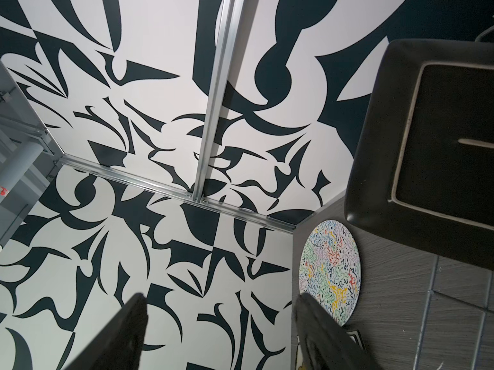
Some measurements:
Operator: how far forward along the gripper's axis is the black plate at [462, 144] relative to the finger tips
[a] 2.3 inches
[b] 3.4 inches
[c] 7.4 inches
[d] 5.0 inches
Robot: [d] 5.0 inches
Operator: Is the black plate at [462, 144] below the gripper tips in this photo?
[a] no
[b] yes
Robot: [a] no
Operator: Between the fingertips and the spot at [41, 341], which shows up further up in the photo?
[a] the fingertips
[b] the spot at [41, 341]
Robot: [a] the fingertips
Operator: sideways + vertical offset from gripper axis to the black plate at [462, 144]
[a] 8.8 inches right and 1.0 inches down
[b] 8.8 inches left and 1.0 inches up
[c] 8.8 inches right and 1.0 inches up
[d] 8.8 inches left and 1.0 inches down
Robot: [c] 8.8 inches right and 1.0 inches up
